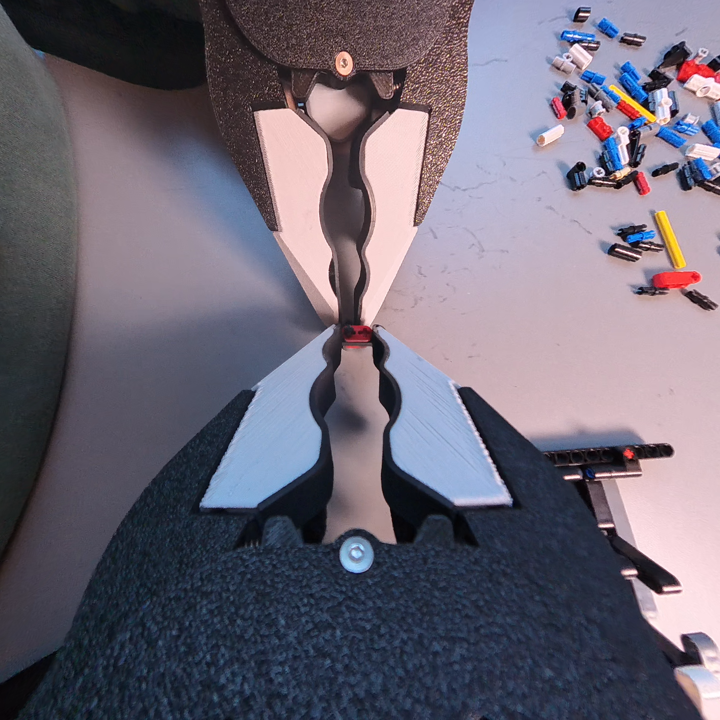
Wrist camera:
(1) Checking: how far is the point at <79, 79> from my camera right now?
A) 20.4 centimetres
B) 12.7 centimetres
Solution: A
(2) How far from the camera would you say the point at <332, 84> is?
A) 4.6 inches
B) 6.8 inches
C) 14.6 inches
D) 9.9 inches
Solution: A
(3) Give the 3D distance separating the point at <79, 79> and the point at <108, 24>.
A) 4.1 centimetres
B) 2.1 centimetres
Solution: A
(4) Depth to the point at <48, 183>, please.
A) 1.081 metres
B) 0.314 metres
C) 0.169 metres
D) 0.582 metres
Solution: C
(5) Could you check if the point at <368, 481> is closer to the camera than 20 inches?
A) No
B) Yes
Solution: B
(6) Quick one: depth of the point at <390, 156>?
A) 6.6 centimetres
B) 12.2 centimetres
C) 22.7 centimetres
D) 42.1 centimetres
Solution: B
